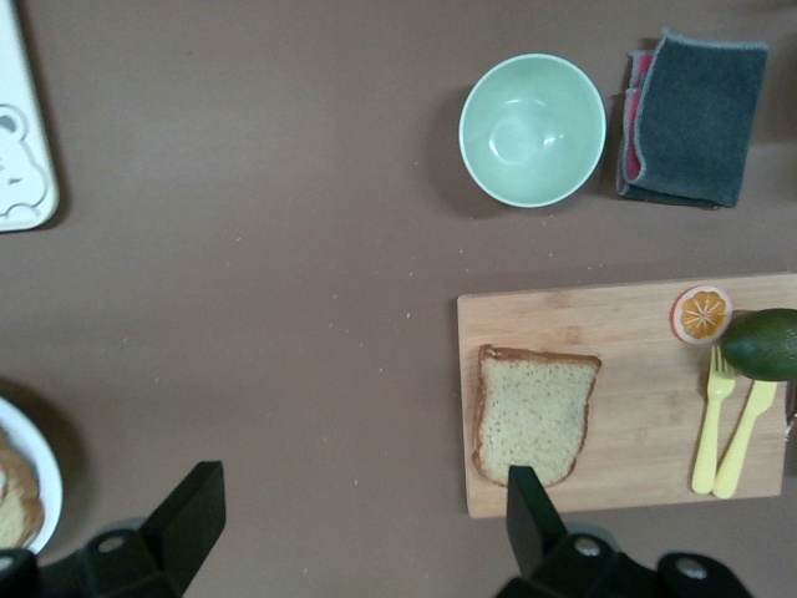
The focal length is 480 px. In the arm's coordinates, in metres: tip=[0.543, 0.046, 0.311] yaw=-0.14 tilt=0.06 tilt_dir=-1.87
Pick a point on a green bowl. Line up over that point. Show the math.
Green bowl: at (532, 123)
Where the gripper would land: (390, 307)
Offset right in the image ≈ 0.130 m
Offset up in the image ≈ 0.168 m
Image right, in the arm's axes = (cos(yaw), sin(yaw)) = (cos(-0.14), sin(-0.14)) = (0.990, -0.140)
Image up, in the arm's axes = (-sin(yaw), cos(yaw)) = (0.140, 0.990)
Move = offset right * image right + offset up * image up = 0.130 * (0.990, -0.140) + 0.168 * (0.140, 0.990) = (0.152, 0.148) m
Target = tip + move = (0.543, 0.046) + (0.152, 0.148) = (0.695, 0.194) m
Distance to move = sqrt(0.152^2 + 0.148^2) = 0.212 m
Lined up before the move (within 0.02 m)? 0.212 >= 0.02, so no
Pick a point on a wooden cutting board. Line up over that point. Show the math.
Wooden cutting board: at (649, 395)
Where the gripper would land: (390, 307)
Offset right in the image ≈ 0.259 m
Offset up in the image ≈ -0.092 m
Image right, in the arm's axes = (cos(yaw), sin(yaw)) = (cos(-0.14), sin(-0.14)) = (0.990, -0.140)
Image up, in the arm's axes = (-sin(yaw), cos(yaw)) = (0.140, 0.990)
Move = offset right * image right + offset up * image up = 0.259 * (0.990, -0.140) + (-0.092) * (0.140, 0.990) = (0.244, -0.127) m
Target = tip + move = (0.543, 0.046) + (0.244, -0.127) = (0.787, -0.081) m
Distance to move = sqrt(0.244^2 + (-0.127)^2) = 0.275 m
Lined up before the move (within 0.02 m)? 0.275 >= 0.02, so no
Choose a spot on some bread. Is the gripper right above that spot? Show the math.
Bread: at (529, 420)
Where the gripper would land: (390, 307)
Offset right in the image ≈ 0.136 m
Offset up in the image ≈ -0.109 m
Image right, in the arm's axes = (cos(yaw), sin(yaw)) = (cos(-0.14), sin(-0.14)) = (0.990, -0.140)
Image up, in the arm's axes = (-sin(yaw), cos(yaw)) = (0.140, 0.990)
Move = offset right * image right + offset up * image up = 0.136 * (0.990, -0.140) + (-0.109) * (0.140, 0.990) = (0.119, -0.127) m
Target = tip + move = (0.543, 0.046) + (0.119, -0.127) = (0.662, -0.081) m
Distance to move = sqrt(0.119^2 + (-0.127)^2) = 0.174 m
Lined up (within 0.02 m)? 0.174 >= 0.02, so no
